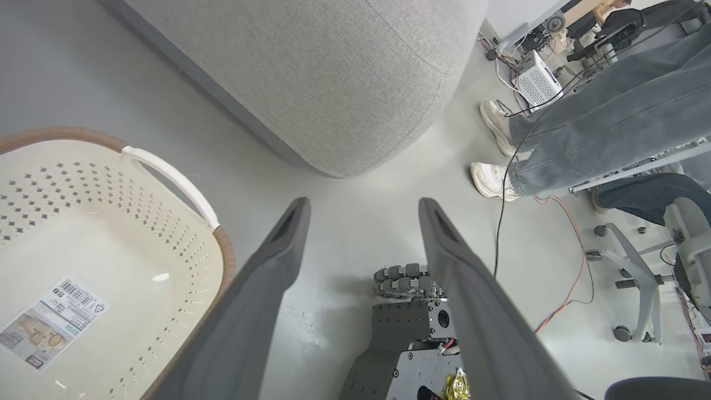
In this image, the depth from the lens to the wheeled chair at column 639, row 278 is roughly 109.3 centimeters.
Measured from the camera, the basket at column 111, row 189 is 30.1 centimeters away.
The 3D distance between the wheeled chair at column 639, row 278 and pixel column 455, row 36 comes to 143.9 centimeters.
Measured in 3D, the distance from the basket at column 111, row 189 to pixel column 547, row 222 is 129.8 centimeters.
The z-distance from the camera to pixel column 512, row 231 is 88.1 centimeters.
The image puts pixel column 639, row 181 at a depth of 122.0 centimeters.
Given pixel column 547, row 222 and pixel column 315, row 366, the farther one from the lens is pixel column 547, row 222.
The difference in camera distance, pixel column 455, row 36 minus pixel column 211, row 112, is -12.8 centimeters.
